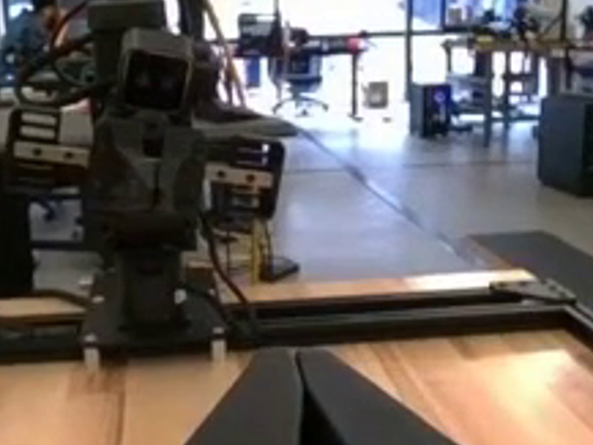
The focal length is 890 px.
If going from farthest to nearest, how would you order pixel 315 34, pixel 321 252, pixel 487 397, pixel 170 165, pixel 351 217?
pixel 315 34 → pixel 351 217 → pixel 321 252 → pixel 487 397 → pixel 170 165

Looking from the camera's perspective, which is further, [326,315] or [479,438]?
[326,315]

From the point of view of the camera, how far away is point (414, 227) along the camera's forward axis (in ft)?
14.59

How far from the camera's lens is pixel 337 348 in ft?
2.52

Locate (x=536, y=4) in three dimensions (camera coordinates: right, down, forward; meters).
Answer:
(1.535, -1.408, 5.860)

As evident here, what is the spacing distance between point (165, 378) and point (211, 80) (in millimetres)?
248

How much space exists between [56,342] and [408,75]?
5.46 metres

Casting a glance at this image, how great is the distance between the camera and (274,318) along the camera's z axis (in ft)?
2.64

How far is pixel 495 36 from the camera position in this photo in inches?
228.20

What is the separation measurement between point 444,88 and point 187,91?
5592mm

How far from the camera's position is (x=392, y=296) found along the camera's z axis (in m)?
0.86

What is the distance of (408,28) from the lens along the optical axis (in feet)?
19.64

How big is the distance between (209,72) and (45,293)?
16.00 inches

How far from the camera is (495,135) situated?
6.42 metres

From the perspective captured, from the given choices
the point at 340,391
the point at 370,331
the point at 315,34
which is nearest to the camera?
the point at 340,391

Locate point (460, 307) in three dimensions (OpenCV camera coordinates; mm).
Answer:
(148, 78, 828)

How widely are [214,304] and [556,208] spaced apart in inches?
168.78

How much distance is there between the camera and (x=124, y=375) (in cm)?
70.9

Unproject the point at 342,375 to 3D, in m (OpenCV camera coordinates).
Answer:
(0.005, 0.017, 0.096)

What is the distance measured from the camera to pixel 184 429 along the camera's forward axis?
61.8 cm

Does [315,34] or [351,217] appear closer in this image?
[351,217]

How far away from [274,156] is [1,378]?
29.7 centimetres

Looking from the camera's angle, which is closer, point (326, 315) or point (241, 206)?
point (241, 206)
